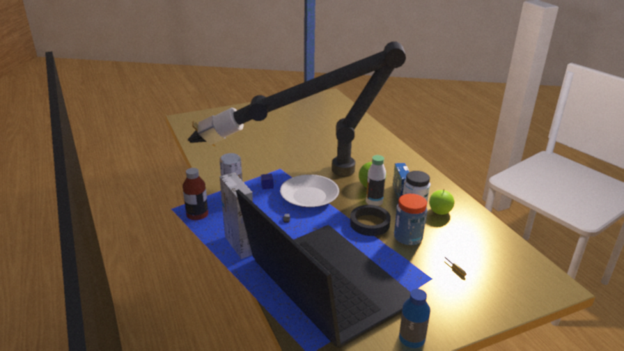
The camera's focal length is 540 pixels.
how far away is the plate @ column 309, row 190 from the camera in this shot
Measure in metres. 1.46m
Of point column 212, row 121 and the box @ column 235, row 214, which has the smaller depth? The box @ column 235, row 214
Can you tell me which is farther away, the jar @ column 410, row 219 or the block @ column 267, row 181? The block
